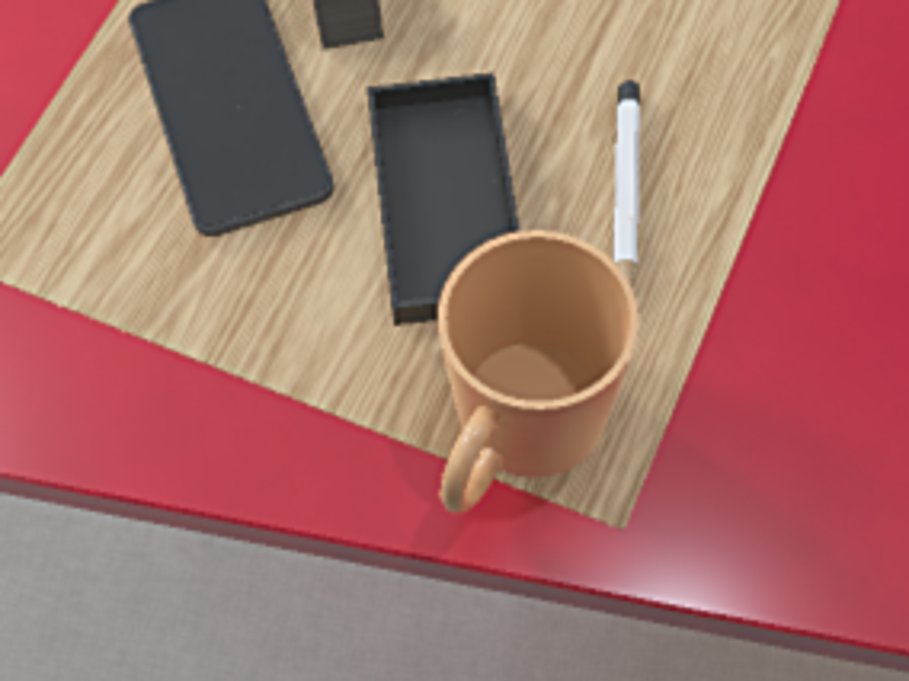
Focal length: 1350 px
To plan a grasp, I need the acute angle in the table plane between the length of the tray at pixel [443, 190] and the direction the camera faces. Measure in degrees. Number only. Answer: 3
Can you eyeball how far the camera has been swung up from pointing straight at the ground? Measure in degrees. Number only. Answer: 26
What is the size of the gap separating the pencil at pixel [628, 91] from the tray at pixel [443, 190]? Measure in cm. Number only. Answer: 4
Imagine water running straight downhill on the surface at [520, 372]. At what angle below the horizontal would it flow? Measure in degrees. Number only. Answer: 0
